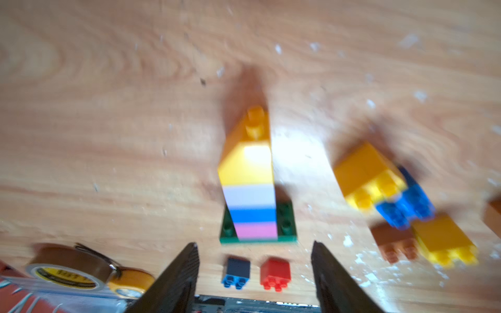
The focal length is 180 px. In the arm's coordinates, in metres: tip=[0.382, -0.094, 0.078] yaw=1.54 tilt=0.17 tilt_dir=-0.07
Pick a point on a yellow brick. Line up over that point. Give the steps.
Yellow brick: at (369, 178)
Spot straight below the gripper: (253, 217)
Offset right in the image ≈ 0.071 m
Offset up in the image ≈ 0.020 m
Image right, in the arm's axes = (cos(yaw), sin(yaw)) = (cos(1.54), sin(1.54)) = (0.031, 1.000)
Image up, in the arm's axes = (-sin(yaw), cos(yaw)) = (-1.000, 0.031)
Move = offset right · image right + offset up · image up = 0.071 · (0.031, 1.000) + 0.020 · (-1.000, 0.031) = (-0.018, 0.072) m
Target = tip + move = (0.382, -0.094) + (-0.018, 0.072) = (0.364, -0.022) m
Length of the move = √((-0.018)² + 0.072²) = 0.074 m
Already lined up (within 0.02 m)? 0.074 ≥ 0.02, so no
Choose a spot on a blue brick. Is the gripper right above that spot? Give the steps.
Blue brick: at (237, 276)
Spot straight below the gripper: (253, 217)
Offset right in the image ≈ -0.021 m
Offset up in the image ≈ -0.155 m
Image right, in the arm's axes = (cos(yaw), sin(yaw)) = (cos(1.54), sin(1.54)) = (0.031, 1.000)
Image up, in the arm's axes = (-sin(yaw), cos(yaw)) = (-1.000, 0.031)
Move = offset right · image right + offset up · image up = -0.021 · (0.031, 1.000) + (-0.155) · (-1.000, 0.031) = (0.154, -0.026) m
Target = tip + move = (0.382, -0.094) + (0.154, -0.026) = (0.536, -0.120) m
Length of the move = √(0.154² + (-0.026)²) = 0.156 m
Lined up (within 0.02 m)? 0.156 ≥ 0.02, so no
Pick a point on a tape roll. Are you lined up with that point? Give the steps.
Tape roll: at (65, 266)
Spot straight below the gripper: (253, 217)
Offset right in the image ≈ -0.240 m
Offset up in the image ≈ -0.144 m
Image right, in the arm's axes = (cos(yaw), sin(yaw)) = (cos(1.54), sin(1.54)) = (0.031, 1.000)
Image up, in the arm's axes = (-sin(yaw), cos(yaw)) = (-1.000, 0.031)
Move = offset right · image right + offset up · image up = -0.240 · (0.031, 1.000) + (-0.144) · (-1.000, 0.031) = (0.137, -0.244) m
Target = tip + move = (0.382, -0.094) + (0.137, -0.244) = (0.519, -0.338) m
Length of the move = √(0.137² + (-0.244)²) = 0.280 m
Lined up (within 0.02 m)? 0.280 ≥ 0.02, so no
